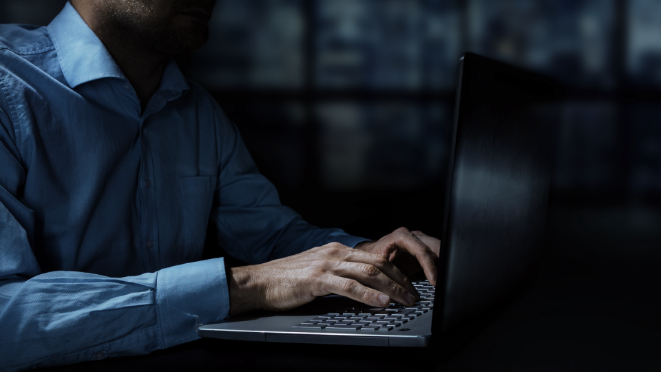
Q1. How long would a straight line from the laptop keyboard located at (374,315) to the laptop located at (467,224) be, in inches?
A1. 6.3

Q2. Does the spot at pixel (23,104) appear deeper in the image than the laptop keyboard located at (374,315)? Yes or no?
A2. yes

Q3. Give me the depth of the laptop located at (467,224). I need it in inches.
A3. 30.7

Q4. How far away does the spot at pixel (48,294) sit from the point where this was shot, in inches?
A4. 33.8

Q5. Compute the depth of the spot at pixel (45,131) in camera coordinates. I need it in inches.
A5. 40.9

Q6. How far is the spot at pixel (89,43) from me, looking through this camera, in inches?
A6. 44.7

Q7. How far off is the spot at pixel (23,104) from the spot at pixel (45,131), in inches?
A7. 1.8

